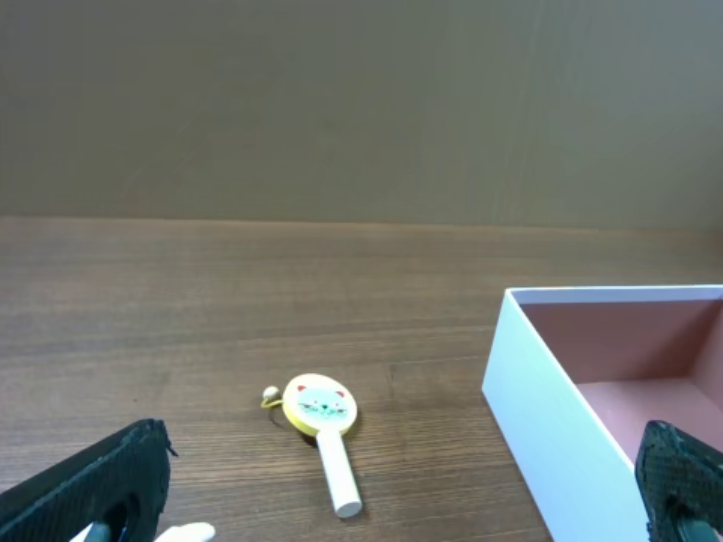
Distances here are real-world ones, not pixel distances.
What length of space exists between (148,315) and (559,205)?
511 millimetres

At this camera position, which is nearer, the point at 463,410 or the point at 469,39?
the point at 463,410

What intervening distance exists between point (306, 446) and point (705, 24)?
640 millimetres

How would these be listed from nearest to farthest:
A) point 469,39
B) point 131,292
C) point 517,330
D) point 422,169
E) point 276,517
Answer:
1. point 276,517
2. point 517,330
3. point 131,292
4. point 469,39
5. point 422,169

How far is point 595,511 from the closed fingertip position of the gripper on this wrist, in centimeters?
18.4

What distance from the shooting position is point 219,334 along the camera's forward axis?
0.405m

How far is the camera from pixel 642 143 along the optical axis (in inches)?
23.90

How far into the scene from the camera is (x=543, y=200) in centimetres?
63.6

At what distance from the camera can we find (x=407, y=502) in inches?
10.94

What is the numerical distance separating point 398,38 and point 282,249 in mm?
258

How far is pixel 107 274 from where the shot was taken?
1.560 feet

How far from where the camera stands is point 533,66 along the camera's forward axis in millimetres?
546

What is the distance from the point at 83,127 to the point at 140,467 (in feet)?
1.783

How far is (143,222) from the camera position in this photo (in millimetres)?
578

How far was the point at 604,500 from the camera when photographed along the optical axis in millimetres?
216

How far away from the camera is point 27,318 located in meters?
0.411

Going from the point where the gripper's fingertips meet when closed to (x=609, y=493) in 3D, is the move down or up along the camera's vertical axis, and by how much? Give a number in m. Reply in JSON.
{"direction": "down", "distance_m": 0.068}

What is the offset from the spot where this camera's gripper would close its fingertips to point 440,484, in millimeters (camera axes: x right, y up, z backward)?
(40, -94, -195)

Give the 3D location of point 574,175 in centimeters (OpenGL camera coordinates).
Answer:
(28.2, 12.7, -62.1)

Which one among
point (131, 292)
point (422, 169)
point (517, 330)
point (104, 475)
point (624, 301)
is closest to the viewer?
point (104, 475)

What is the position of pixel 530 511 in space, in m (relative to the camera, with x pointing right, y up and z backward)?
(0.099, -0.140, -0.275)

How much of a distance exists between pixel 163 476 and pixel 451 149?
544 millimetres

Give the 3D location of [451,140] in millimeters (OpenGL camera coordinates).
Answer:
(109, 157, -581)

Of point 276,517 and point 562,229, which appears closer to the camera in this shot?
point 276,517

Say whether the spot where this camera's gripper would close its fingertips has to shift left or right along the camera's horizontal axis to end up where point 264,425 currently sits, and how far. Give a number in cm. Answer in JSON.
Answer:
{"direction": "left", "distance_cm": 7.0}

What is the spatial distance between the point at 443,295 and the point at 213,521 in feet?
0.950

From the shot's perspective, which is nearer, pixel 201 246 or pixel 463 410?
pixel 463 410
